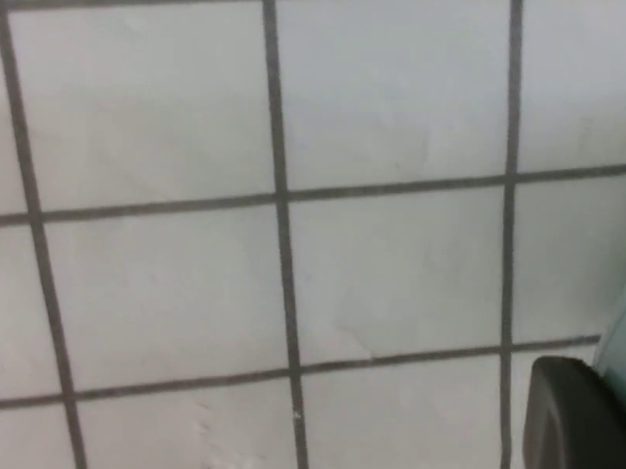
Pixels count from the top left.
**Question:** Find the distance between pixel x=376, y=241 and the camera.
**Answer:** The distance between the lens and pixel x=376, y=241 is 14.3 centimetres.

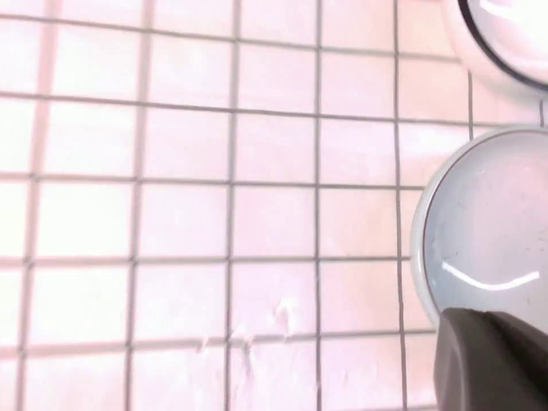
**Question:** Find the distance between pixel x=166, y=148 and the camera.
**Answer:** The distance between the lens and pixel x=166, y=148 is 25.8 centimetres.

